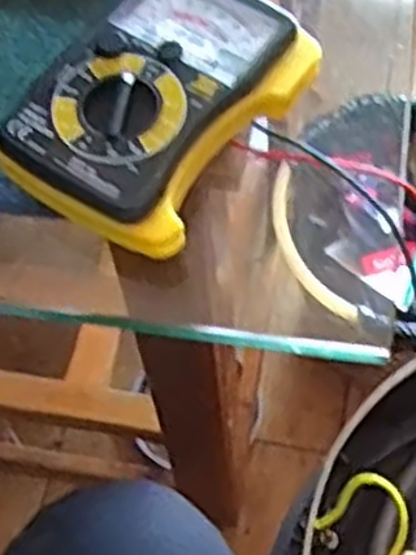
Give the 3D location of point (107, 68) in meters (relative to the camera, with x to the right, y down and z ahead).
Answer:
(-0.038, -0.079, 0.341)

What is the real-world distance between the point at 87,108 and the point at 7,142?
32 millimetres

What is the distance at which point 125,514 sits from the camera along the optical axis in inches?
18.04

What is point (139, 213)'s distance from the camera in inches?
12.57

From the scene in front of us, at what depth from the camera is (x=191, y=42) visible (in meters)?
0.35

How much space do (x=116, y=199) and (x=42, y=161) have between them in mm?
31

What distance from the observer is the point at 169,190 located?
12.68 inches

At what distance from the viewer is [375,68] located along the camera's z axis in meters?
1.22

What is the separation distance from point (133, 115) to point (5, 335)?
75.8 cm

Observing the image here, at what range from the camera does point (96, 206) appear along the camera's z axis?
31.9 centimetres

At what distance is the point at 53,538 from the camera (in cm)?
46.7

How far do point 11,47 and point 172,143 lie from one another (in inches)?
4.56

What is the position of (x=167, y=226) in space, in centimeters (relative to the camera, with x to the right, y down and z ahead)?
(-1.4, -1.8, 31.7)

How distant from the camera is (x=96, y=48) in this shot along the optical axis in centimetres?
34.4

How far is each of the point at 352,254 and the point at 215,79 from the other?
568mm

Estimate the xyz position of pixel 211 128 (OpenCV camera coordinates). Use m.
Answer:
(0.001, -0.056, 0.334)

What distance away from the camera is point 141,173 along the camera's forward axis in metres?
0.32
